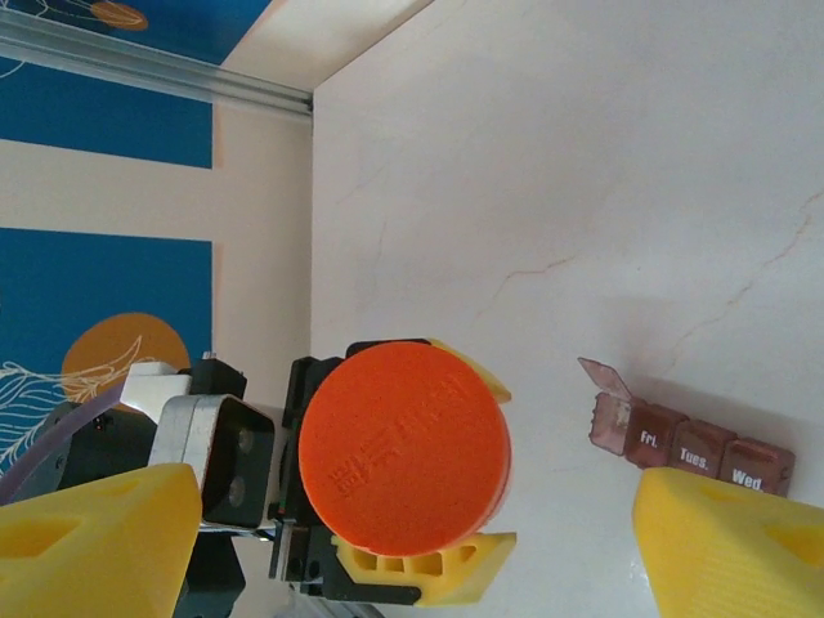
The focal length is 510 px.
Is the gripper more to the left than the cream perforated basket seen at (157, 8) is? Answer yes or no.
Cream perforated basket not visible.
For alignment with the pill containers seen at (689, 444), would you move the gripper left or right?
Right.
